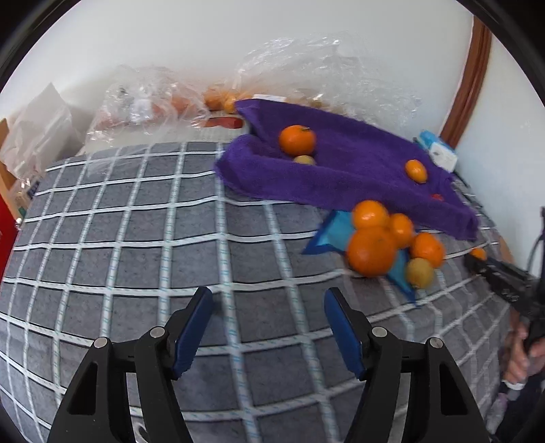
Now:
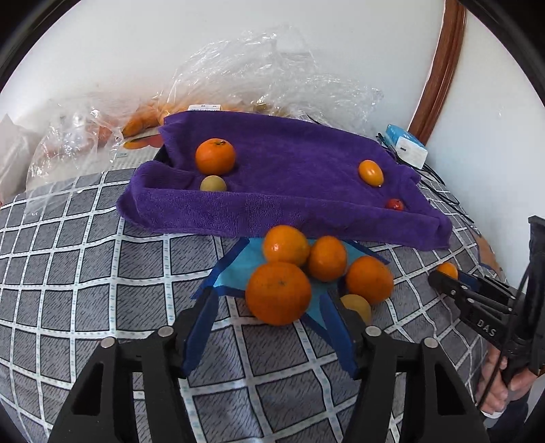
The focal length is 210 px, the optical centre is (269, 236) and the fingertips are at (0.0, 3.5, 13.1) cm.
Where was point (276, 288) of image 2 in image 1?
[377, 245]
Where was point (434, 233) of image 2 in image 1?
[466, 225]
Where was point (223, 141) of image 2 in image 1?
[307, 128]
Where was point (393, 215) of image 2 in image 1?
[441, 205]
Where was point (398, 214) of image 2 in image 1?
[444, 205]
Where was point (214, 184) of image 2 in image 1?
[309, 162]
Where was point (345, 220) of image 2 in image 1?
[409, 204]
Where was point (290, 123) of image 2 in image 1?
[348, 121]
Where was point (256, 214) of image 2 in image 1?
[347, 190]
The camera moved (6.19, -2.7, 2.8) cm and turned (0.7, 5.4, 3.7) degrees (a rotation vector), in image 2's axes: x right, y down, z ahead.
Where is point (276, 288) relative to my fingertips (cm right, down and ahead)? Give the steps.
In image 1: (377, 245)
Lens distortion: too large to triangulate
Depth by eye ≈ 11.6 cm
Right of the camera = (x - centre x) * depth / focal length = (276 - 269) * 11.6 / 210 = 0.4 cm
Down from the camera = (y - centre y) * depth / focal length = (288 - 236) * 11.6 / 210 = 2.9 cm
Offset = (right, down, depth) - fingertips = (0.4, 2.9, 11.6) - (0.0, 3.5, 13.1) = (0.4, -0.6, -1.5) cm
If I closed now, would that point be between the fingertips? yes
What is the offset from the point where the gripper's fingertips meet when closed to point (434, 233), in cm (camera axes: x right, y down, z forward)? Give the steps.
In image 1: (466, 225)
Lens distortion: too large to triangulate
Depth by eye ≈ 19.7 cm
Right of the camera ≈ 20.0 cm
Down from the camera ≈ -0.3 cm
Offset = (right, down, depth) - fingertips = (20.0, -0.3, 19.7) - (0.0, 3.5, 13.1) = (20.0, -3.8, 6.6) cm
If I closed now, would that point be between the fingertips? no
